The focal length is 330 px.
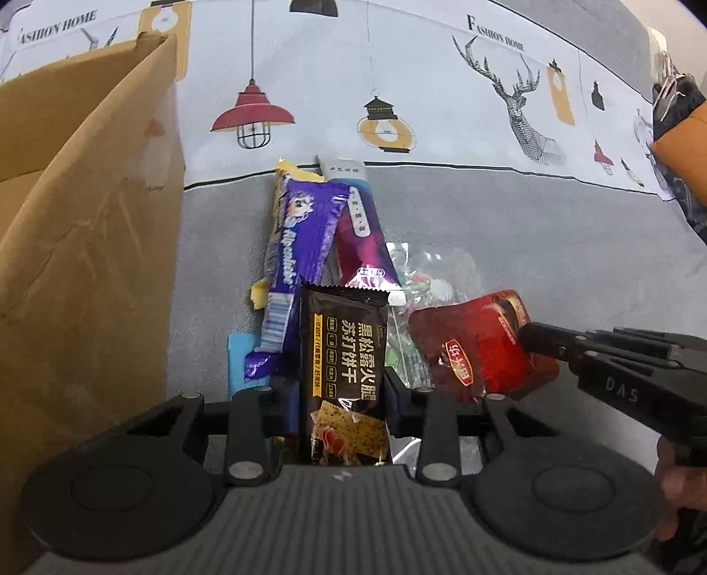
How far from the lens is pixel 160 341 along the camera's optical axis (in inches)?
6.22

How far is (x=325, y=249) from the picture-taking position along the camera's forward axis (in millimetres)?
182

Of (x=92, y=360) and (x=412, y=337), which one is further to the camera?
(x=412, y=337)

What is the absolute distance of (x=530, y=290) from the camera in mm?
235

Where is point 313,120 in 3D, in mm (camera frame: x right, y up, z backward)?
(-34, 175, -295)

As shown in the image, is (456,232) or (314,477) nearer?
(314,477)

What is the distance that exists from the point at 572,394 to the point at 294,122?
0.339m

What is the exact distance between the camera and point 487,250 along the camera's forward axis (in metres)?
0.254

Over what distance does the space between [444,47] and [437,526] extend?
1.551 ft

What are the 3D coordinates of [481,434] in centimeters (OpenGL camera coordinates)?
(4.1, -4.2, -8.7)

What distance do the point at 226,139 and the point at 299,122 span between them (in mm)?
74

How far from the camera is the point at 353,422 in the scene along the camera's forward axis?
0.118 m

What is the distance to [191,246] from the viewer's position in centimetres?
21.5

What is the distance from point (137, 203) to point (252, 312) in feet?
0.306

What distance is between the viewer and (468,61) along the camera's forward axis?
1.112 ft

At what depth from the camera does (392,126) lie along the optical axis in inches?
12.41

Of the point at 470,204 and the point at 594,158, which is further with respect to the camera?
the point at 594,158

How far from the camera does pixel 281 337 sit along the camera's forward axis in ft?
0.548

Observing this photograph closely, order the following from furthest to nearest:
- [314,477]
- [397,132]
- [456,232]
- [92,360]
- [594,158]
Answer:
[594,158] → [397,132] → [456,232] → [92,360] → [314,477]

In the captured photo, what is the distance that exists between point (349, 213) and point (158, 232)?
125 mm

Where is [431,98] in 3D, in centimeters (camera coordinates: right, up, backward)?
(10.0, 23.4, -33.0)

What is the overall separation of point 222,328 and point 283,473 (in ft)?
0.455

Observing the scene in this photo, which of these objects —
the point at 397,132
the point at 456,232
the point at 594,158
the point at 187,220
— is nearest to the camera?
the point at 187,220
